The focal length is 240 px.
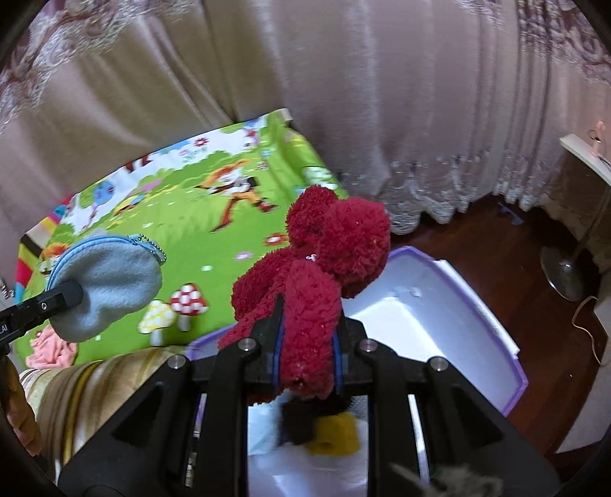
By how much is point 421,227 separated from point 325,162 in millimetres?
702

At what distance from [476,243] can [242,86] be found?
1.279 metres

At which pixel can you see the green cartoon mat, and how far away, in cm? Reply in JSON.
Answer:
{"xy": [214, 245], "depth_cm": 34.2}

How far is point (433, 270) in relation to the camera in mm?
263

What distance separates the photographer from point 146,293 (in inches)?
6.19

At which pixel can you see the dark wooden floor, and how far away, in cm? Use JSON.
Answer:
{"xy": [497, 245], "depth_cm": 100.9}

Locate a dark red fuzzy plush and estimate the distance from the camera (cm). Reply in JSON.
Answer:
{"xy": [321, 268], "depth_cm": 10.7}

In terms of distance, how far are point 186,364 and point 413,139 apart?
841mm

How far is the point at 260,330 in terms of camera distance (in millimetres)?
86

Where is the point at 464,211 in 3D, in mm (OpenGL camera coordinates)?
(831, 141, -1057)

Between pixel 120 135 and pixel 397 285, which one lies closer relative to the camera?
pixel 397 285

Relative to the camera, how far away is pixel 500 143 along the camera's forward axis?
0.898 meters

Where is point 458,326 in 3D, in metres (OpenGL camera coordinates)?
(0.189, -0.112, -0.240)

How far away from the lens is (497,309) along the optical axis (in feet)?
2.482

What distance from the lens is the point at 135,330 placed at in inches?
9.38

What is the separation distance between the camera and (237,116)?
25.39 inches

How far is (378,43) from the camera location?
469 mm

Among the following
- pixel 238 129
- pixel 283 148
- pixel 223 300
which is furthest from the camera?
pixel 238 129

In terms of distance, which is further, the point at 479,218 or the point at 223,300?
the point at 479,218

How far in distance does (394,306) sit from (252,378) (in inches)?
12.84
